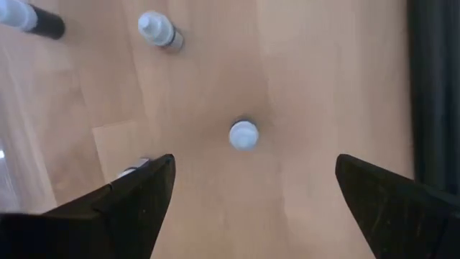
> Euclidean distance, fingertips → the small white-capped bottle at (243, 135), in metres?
0.04 metres.
